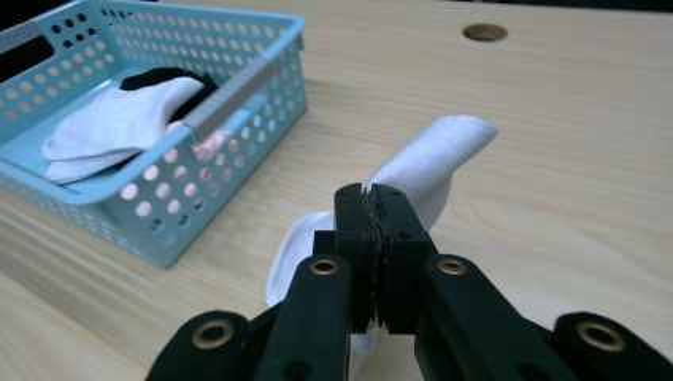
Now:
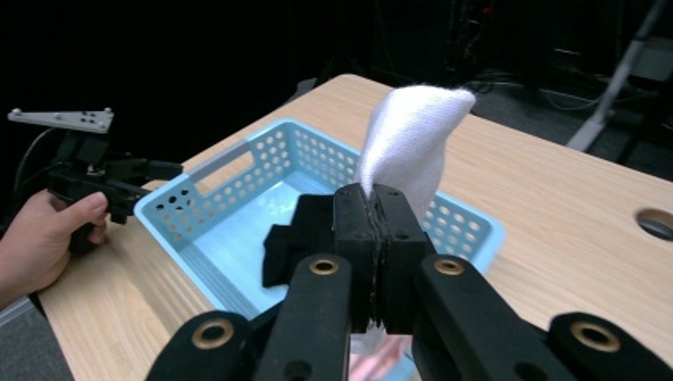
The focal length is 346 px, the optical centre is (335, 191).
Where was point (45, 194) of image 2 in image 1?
out of view
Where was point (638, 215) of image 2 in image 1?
[465, 31]
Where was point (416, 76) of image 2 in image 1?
hidden
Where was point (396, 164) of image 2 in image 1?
moved
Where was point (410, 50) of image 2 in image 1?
out of view
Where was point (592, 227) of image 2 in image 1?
[425, 46]
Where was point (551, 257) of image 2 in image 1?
[387, 75]
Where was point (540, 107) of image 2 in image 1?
hidden
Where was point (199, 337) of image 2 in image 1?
on the gripper
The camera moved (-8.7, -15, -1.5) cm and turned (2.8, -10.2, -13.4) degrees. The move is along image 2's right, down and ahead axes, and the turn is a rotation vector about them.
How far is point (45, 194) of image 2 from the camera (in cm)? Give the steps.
Same point in image 1: out of view, so can't triangulate
Depth ≈ 35.6 cm
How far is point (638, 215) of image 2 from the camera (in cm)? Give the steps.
Same point in image 1: (465, 31)
Lens distortion: small
Corrected for the turn = (465, 31) rotated by (-2.8, 10.2, 13.4) degrees = (573, 81)
Shift in y = 81 - 215 = -134 px
Pixels from centre = 81 - 191 = -110 px
Depth = (focal length * move down - pixels from centre * move ahead) / shift = (346 * (-15) - (-110) * (-1.5)) / (-134) = (-5190 - 165) / (-134) = -5355 / (-134) = 40.0 cm
